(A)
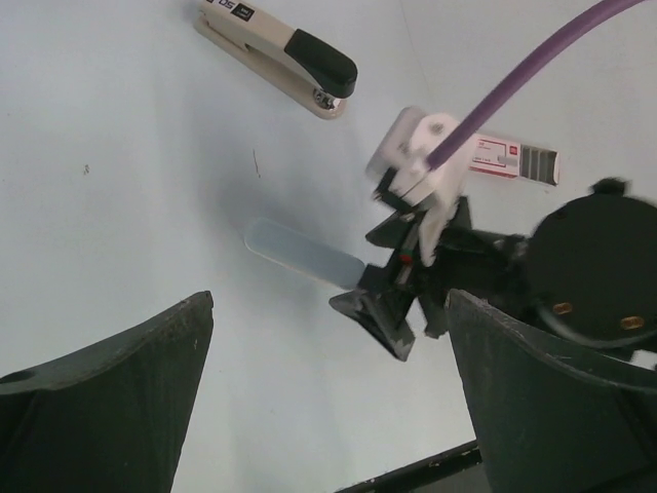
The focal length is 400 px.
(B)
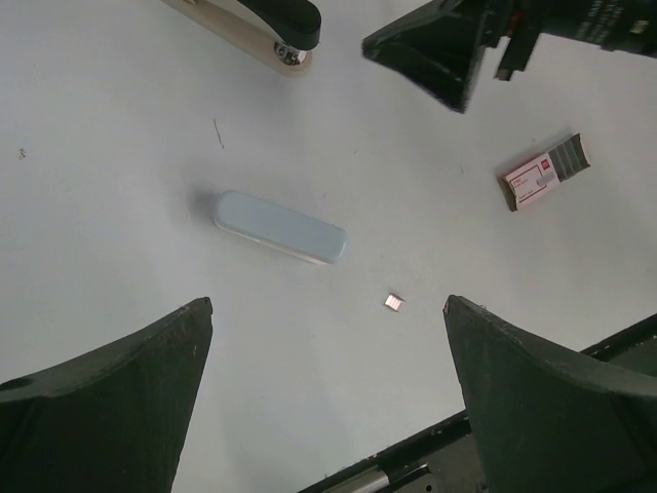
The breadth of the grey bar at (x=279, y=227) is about 32 mm.
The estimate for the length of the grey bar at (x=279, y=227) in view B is 101 mm.
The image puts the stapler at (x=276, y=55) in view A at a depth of 350 mm.
